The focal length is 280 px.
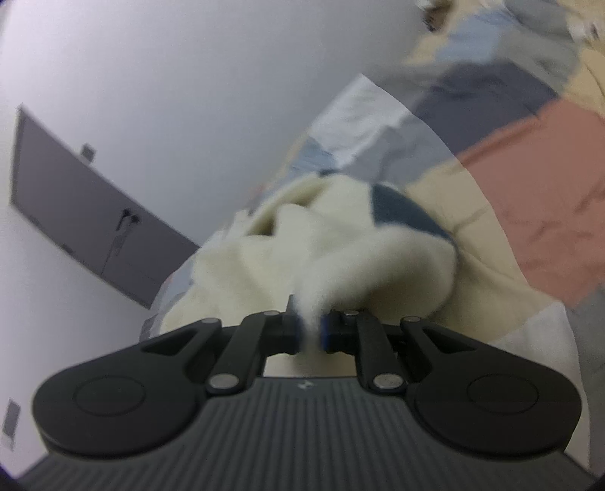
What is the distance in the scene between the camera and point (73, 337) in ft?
4.294

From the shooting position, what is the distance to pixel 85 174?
1.209 metres

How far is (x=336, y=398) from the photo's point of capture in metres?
0.052

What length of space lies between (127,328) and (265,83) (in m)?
1.844

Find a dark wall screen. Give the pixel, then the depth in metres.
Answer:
(83, 212), 1.360 metres

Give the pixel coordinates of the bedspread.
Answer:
(529, 196)

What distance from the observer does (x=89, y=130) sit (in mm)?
1050

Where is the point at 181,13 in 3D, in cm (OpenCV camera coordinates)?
(-48.8, -88.3, 77.4)

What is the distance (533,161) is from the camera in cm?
19.7

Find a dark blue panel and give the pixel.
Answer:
[408,215]

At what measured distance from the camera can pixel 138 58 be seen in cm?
87.2

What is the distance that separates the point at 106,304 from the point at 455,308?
2.190m

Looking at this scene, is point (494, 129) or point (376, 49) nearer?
point (494, 129)

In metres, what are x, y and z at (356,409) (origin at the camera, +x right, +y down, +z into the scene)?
(0.010, 0.035, 0.048)

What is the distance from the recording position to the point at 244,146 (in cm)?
116.2

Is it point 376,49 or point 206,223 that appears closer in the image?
point 376,49

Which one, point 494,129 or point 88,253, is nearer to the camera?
point 494,129

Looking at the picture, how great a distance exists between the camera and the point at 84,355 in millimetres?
1302

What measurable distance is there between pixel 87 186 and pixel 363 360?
1.767 m

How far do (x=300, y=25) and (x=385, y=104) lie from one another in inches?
27.47
